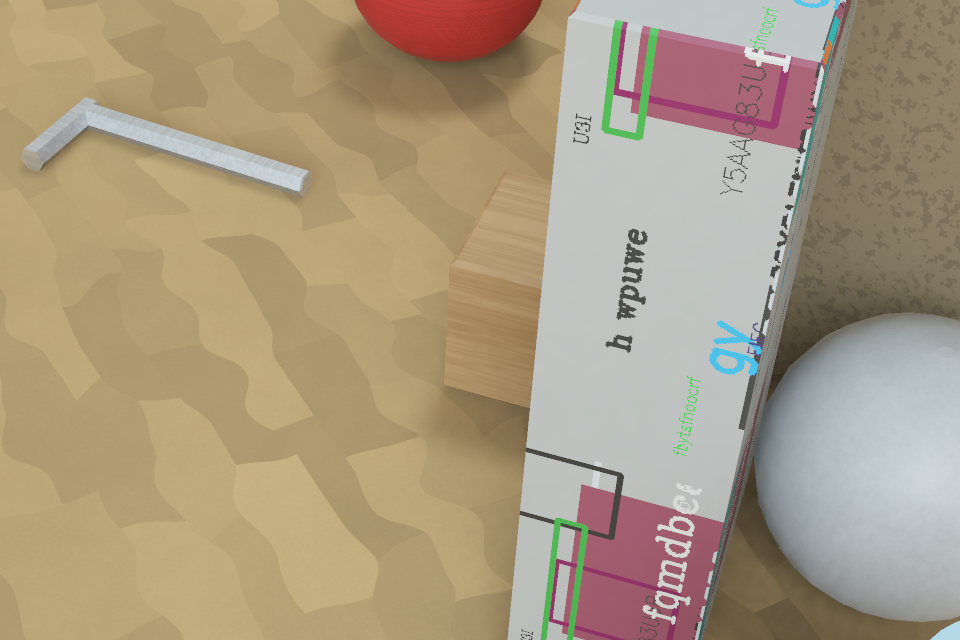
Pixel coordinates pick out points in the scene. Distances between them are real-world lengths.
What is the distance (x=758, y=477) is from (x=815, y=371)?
27 millimetres

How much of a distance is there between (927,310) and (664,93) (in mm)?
155

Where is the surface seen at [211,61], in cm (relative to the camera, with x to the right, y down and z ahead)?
(-8.7, -8.4, 52.0)

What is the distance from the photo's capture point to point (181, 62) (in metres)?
0.518

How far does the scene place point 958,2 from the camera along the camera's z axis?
1.069 ft

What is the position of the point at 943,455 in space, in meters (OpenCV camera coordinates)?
(0.091, 0.027, 0.316)

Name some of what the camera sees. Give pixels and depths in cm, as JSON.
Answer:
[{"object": "hex key", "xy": [163, 144], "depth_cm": 47.5}]

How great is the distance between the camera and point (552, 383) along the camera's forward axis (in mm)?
282

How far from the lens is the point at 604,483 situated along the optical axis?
0.962ft

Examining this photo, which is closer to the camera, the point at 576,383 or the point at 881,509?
the point at 576,383

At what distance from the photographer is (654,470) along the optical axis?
287 mm

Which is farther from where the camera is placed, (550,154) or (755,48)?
(550,154)

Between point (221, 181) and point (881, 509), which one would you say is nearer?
point (881, 509)

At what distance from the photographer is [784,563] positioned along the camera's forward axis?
37.0 cm

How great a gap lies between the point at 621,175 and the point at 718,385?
43 mm

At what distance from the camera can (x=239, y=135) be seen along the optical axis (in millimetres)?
489

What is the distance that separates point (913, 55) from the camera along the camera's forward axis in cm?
33.9

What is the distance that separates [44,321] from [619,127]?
224mm
